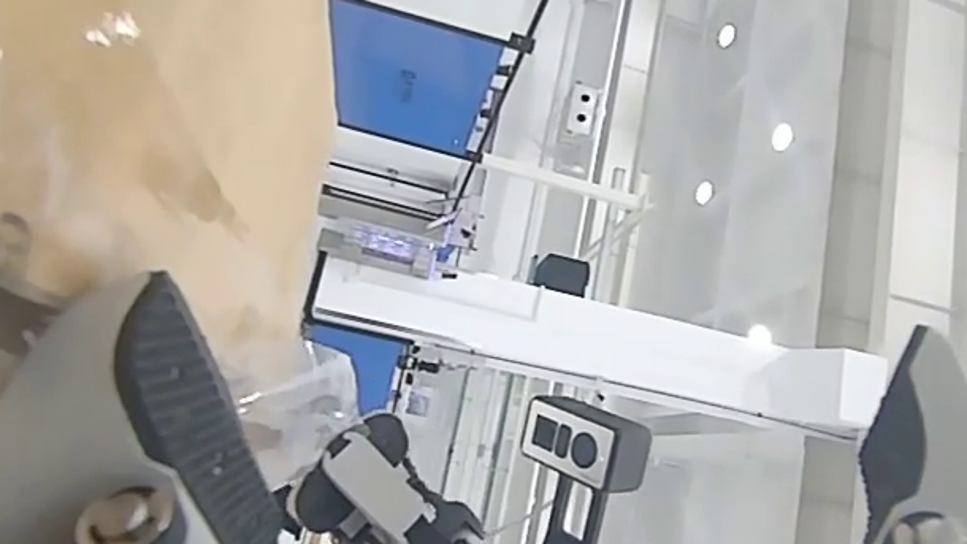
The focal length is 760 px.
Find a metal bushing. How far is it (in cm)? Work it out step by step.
Location: (126, 521)
Edges: (74, 539), (173, 506)
Size in pixels = √((173 − 74)² + (539 − 506)²) = 104 px
True size ≈ 1.0 cm
Depth = focal length × true size / size in pixels = 760 × 1.0 / 104 = 7.3 cm
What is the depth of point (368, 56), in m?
3.570
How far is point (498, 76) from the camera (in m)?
3.517
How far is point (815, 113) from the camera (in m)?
5.686
